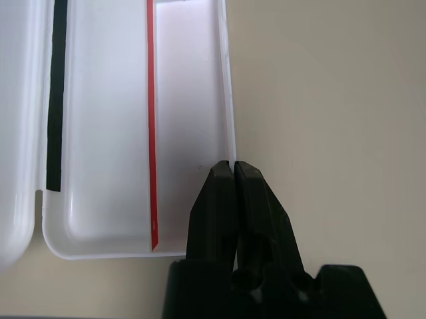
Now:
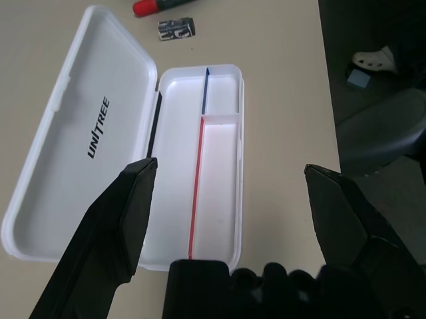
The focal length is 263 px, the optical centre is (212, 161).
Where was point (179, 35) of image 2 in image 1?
out of view
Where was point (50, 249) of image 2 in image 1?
out of view
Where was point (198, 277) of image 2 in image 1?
on the gripper
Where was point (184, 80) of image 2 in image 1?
out of view
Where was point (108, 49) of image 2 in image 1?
out of view
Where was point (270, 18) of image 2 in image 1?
out of view
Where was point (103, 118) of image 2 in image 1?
out of view
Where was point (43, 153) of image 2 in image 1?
out of view
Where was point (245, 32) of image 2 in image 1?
out of view
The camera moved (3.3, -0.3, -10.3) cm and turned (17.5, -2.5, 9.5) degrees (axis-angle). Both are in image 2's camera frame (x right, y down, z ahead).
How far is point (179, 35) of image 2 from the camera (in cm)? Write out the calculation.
In image 1: out of view, so can't triangulate
Depth by eye ≈ 31.6 cm
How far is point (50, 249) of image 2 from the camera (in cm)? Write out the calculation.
In image 1: out of view, so can't triangulate
Depth by eye ≈ 15.7 cm
